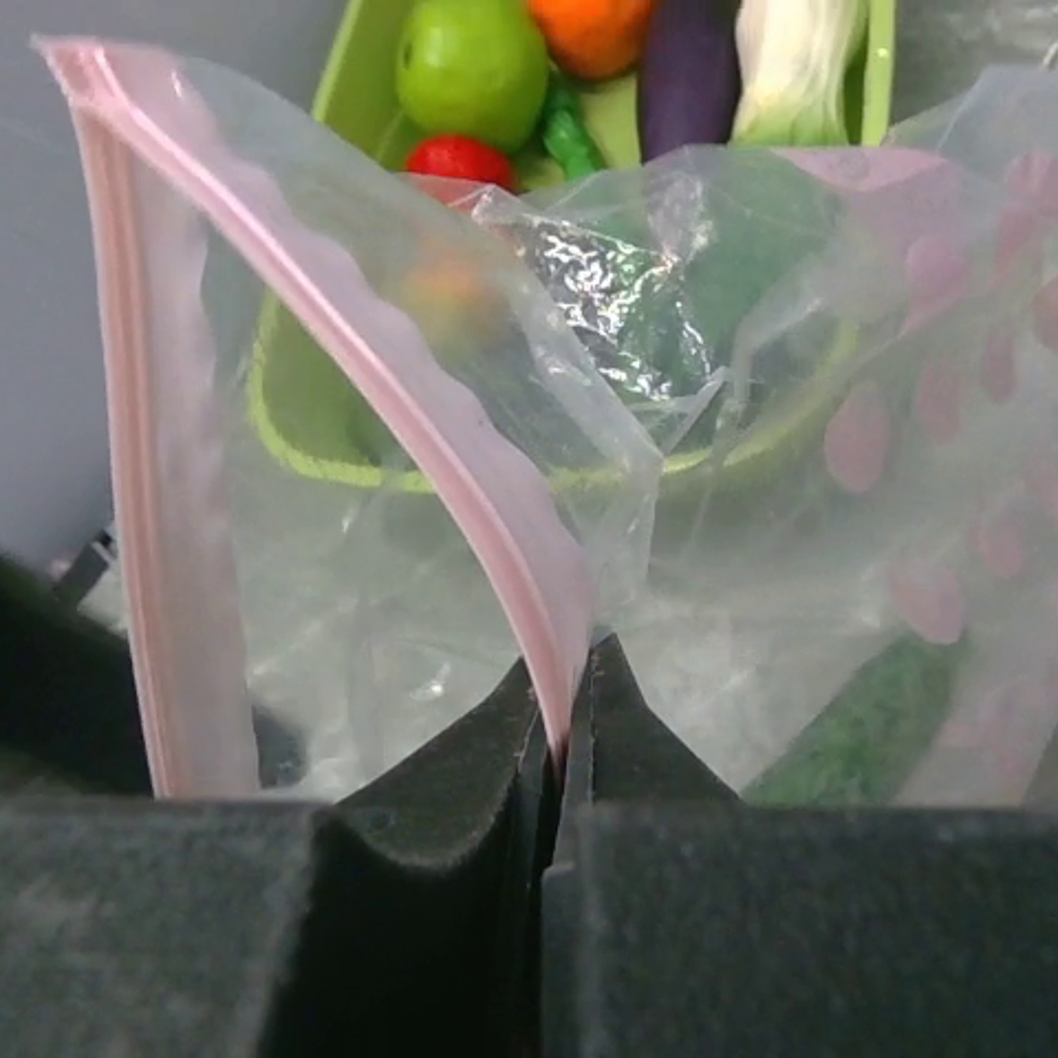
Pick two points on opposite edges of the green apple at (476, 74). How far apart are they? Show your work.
Physical size: about 7.7 cm
Opposite edges: (397, 74), (549, 74)
Size in pixels = 549 - 397 = 152 px
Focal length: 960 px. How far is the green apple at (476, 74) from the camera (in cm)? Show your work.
Distance from the camera = focal length * physical size / size in pixels = 960 * 7.7 / 152 = 48.6 cm
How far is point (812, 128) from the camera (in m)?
0.395
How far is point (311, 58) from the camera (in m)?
0.543
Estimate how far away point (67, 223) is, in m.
0.494
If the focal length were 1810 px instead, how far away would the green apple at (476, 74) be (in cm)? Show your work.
Distance from the camera = focal length * physical size / size in pixels = 1810 * 7.7 / 152 = 91.7 cm
